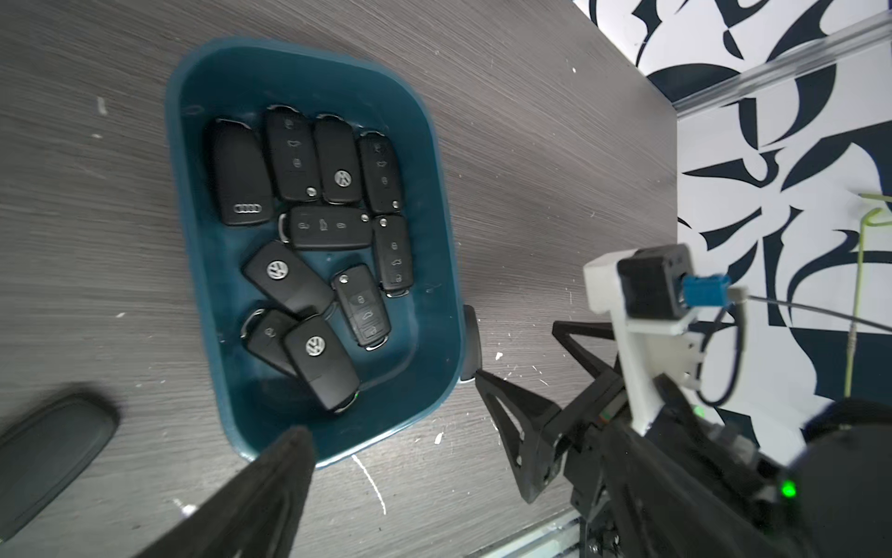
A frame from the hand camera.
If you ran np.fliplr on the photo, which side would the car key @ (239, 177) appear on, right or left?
Right.

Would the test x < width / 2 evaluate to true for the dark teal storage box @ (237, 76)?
Yes.

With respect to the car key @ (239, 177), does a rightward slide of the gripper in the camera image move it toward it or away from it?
Away from it.

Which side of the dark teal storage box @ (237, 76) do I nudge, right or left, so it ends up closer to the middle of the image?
Left.

